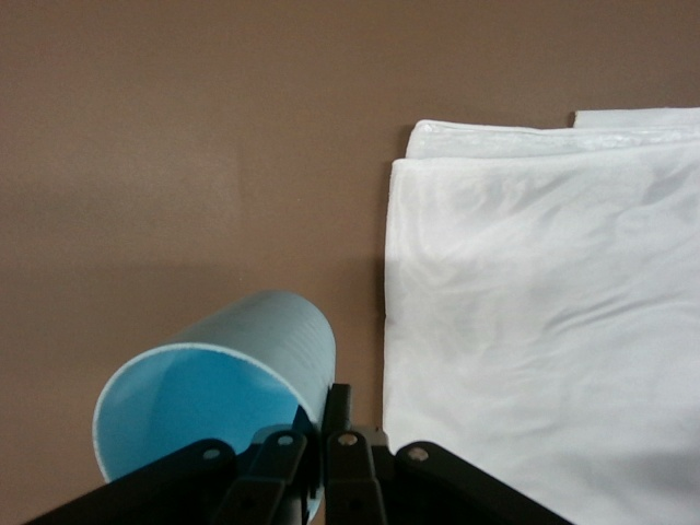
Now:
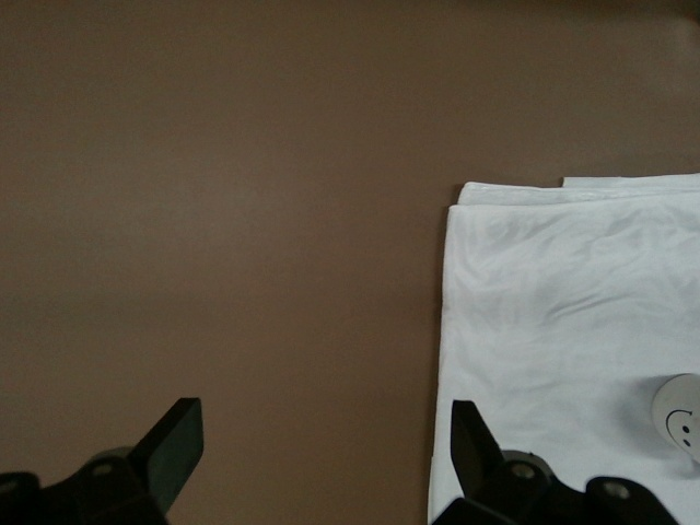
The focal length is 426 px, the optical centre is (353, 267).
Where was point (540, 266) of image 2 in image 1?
[537, 254]
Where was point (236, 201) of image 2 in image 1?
[62, 160]
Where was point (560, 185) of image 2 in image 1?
[570, 124]
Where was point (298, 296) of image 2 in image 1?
[168, 305]
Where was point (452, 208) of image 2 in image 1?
[397, 164]
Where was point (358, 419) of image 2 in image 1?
hidden
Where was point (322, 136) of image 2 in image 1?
[187, 50]
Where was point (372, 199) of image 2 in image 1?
[272, 152]
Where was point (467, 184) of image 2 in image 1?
[419, 124]
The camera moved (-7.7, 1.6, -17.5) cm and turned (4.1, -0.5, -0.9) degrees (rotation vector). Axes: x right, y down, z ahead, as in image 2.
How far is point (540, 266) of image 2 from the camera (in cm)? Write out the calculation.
Match in image 1: (537, 254)
Lens distortion: small
Corrected for the turn = (537, 254) rotated by (-4.1, 0.5, 0.9) degrees = (541, 287)
Disparity in y = 287 - 266 = 21 px
Pixels from centre = 287 - 267 = 20 px
Depth = (focal length * move down - pixels from centre * move ahead) / disparity = (426 * 1.6 - 20 * (-17.5)) / 21 = (681.6 - (-350)) / 21 = 1031.6 / 21 = 49.1 cm
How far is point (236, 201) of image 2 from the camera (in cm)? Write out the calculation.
Match in image 1: (62, 160)
Lens distortion: small
Corrected for the turn = (62, 160) rotated by (-4.1, 0.5, 0.9) degrees = (73, 188)
Disparity in x = 73 - 236 = -163 px
Pixels from centre = 73 - 353 = -280 px
Depth = (focal length * move right - pixels from centre * move ahead) / disparity = (426 * (-7.7) - (-280) * (-17.5)) / (-163) = (-3280.2 - 4900) / (-163) = -8180.2 / (-163) = 50.2 cm
